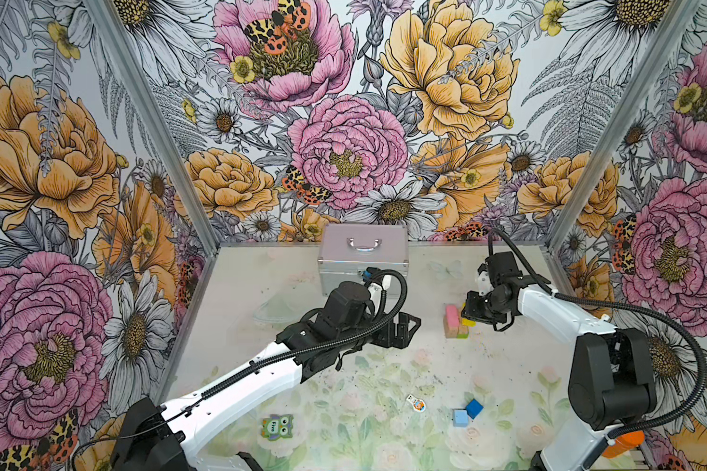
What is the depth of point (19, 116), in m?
0.578
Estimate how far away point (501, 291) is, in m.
0.717
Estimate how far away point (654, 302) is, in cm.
84.8
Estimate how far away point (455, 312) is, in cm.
100.6
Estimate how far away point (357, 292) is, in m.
0.594
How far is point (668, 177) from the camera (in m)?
0.809
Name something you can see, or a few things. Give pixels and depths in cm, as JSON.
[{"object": "dark blue wood cube", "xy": [473, 408], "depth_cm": 86.1}, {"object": "small orange white toy", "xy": [419, 404], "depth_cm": 86.9}]
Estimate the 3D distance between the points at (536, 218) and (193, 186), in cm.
111.3
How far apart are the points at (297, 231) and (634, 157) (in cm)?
99.0
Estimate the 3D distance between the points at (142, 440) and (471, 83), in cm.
96.9
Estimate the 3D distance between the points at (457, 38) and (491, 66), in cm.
10.7
